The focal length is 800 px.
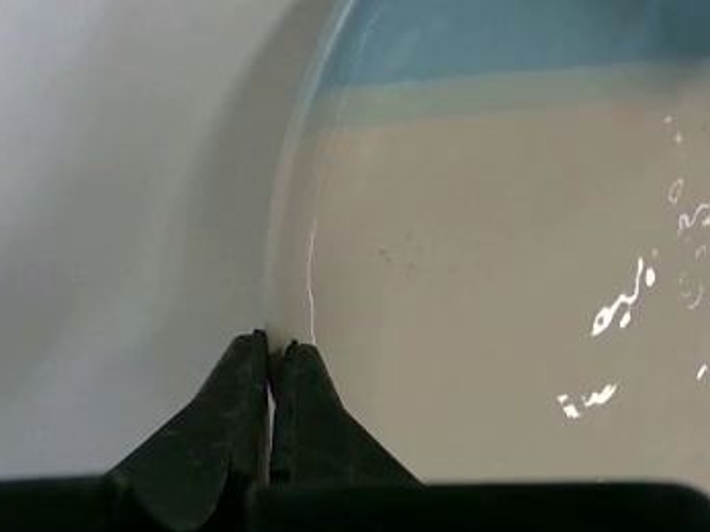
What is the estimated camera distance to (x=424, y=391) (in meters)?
0.200

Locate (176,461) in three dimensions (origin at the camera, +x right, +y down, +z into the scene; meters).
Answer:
(-0.020, 0.022, 0.088)

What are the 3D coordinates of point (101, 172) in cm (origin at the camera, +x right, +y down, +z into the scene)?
(-6.4, -2.3, 20.0)

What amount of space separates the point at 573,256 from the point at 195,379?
0.107 meters

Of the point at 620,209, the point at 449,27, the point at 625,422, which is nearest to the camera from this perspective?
the point at 449,27

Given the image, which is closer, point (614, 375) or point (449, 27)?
point (449, 27)

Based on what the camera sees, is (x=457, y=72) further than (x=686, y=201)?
No

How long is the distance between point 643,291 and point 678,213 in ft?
0.070

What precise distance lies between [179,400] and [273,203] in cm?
7.1

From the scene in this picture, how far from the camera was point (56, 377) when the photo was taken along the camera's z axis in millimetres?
218

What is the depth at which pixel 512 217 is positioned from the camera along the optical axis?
19.2 cm

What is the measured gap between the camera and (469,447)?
0.689ft

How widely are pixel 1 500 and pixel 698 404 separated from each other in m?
0.221

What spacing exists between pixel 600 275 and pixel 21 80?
15.0 centimetres

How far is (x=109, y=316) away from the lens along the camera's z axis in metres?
0.214

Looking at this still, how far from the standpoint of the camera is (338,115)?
0.174 metres

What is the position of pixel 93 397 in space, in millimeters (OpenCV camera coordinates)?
(-73, 37, 222)

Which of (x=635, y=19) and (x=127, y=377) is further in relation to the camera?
(x=127, y=377)

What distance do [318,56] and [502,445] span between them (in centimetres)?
11.0

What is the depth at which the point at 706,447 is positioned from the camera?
230mm

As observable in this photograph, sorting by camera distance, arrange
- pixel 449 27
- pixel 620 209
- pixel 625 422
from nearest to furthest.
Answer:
pixel 449 27, pixel 620 209, pixel 625 422

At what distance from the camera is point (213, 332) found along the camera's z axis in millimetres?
219

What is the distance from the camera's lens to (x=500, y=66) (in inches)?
7.09
